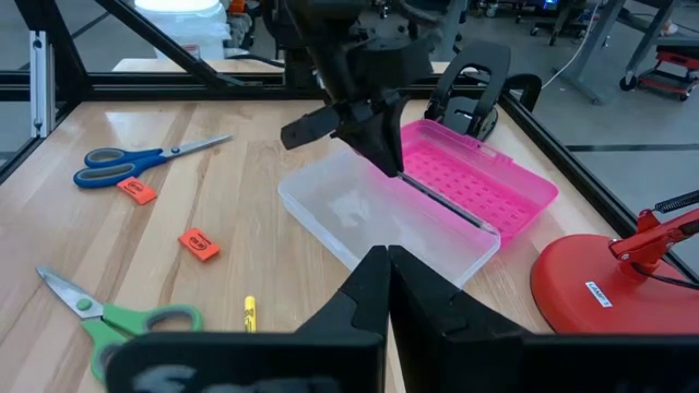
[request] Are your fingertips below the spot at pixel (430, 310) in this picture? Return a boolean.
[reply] False.
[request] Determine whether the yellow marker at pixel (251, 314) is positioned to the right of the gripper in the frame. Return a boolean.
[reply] False
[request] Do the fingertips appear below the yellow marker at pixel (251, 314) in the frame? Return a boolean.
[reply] False.
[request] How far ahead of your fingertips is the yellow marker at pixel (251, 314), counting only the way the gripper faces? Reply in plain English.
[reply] The approach depth from the fingertips to the yellow marker at pixel (251, 314) is about 15.0 cm.
